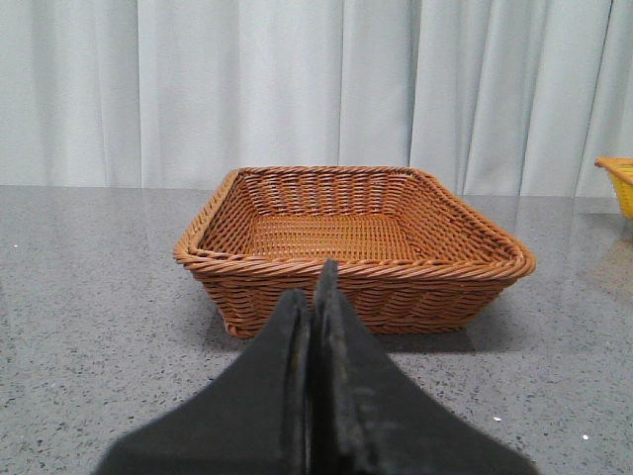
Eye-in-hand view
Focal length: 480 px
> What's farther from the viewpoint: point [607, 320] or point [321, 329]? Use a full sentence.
Measured from the camera, the farther of point [607, 320] and point [321, 329] is point [607, 320].
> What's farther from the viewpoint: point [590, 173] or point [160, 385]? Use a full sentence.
Measured from the camera, the farther of point [590, 173] and point [160, 385] is point [590, 173].
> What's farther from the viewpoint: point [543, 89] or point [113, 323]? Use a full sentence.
Measured from the camera, the farther of point [543, 89] and point [113, 323] is point [543, 89].
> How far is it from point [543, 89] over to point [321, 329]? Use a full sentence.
The 3D distance between point [543, 89] and point [321, 329] comes to 79.0 centimeters.
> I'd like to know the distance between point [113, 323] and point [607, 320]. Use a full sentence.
The straight-line distance between point [113, 323] and point [607, 320] is 37.9 centimeters.
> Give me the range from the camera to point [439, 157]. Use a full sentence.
The distance between the lens and point [439, 157] is 78.7 centimeters.
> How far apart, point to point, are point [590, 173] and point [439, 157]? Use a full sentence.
The distance separating point [590, 173] and point [439, 157] is roughly 25.6 centimeters.
